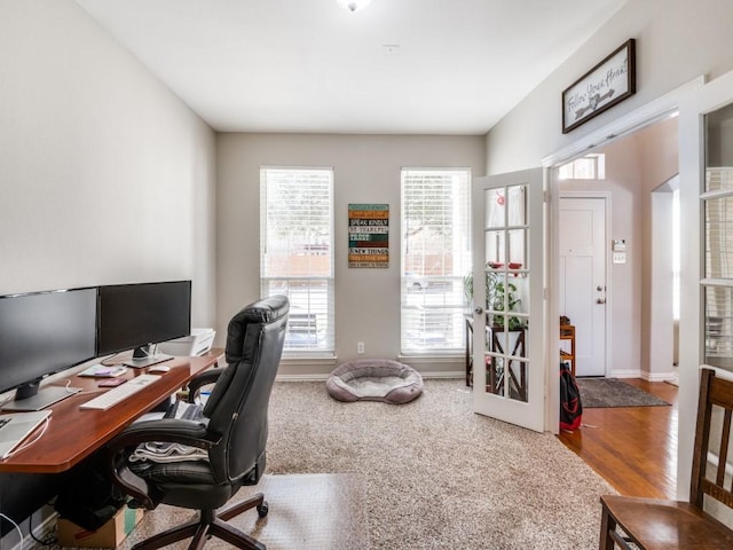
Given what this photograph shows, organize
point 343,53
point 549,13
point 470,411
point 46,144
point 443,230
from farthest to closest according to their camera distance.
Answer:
point 443,230
point 470,411
point 343,53
point 549,13
point 46,144

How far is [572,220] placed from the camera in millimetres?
4066

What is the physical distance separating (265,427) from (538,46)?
2.90 m

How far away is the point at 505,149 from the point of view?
3.43 metres

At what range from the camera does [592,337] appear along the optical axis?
4.05 meters

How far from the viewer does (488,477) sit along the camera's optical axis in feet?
6.98

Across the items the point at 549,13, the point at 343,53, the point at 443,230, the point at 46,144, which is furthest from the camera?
the point at 443,230

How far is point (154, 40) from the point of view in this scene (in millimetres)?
2248

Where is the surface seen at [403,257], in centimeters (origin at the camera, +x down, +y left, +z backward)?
(-20, -43, -393)

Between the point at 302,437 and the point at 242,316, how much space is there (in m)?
1.76

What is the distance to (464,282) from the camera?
389cm

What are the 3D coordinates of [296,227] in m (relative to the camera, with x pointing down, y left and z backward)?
(-0.54, 0.80, -3.88)

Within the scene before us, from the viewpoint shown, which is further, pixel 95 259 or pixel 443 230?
pixel 443 230

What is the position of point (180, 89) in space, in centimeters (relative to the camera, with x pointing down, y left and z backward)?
(-157, 158, -290)

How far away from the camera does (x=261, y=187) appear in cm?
385

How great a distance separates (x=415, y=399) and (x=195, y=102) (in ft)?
11.3

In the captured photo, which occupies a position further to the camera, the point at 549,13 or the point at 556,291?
the point at 556,291

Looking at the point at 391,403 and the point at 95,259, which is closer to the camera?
the point at 95,259

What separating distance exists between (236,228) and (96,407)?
2642 millimetres

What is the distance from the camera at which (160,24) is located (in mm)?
2100

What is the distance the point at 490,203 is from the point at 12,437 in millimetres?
3172

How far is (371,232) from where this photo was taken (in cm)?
388

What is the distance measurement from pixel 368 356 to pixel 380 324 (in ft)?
1.30
